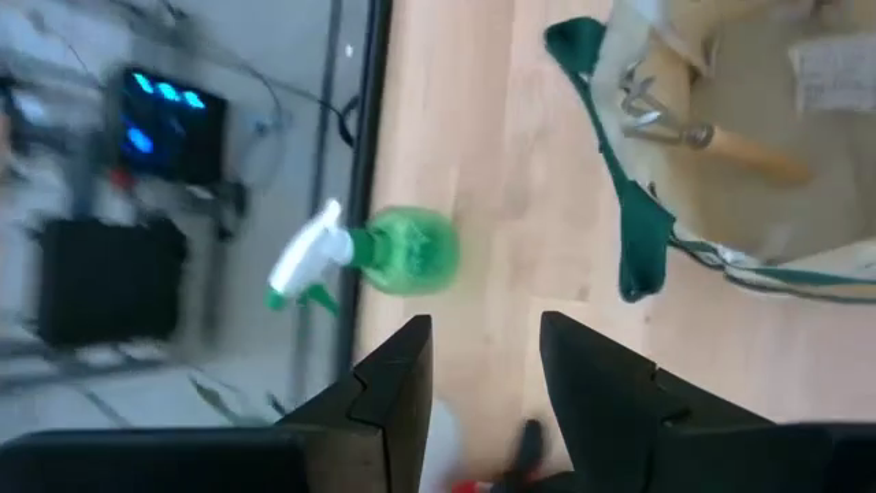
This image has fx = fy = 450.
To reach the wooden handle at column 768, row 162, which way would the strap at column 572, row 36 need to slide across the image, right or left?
Right

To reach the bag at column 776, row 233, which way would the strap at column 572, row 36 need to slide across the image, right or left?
Right

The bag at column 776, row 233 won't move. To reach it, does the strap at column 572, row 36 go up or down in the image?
Down

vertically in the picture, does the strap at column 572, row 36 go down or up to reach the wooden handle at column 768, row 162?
Down

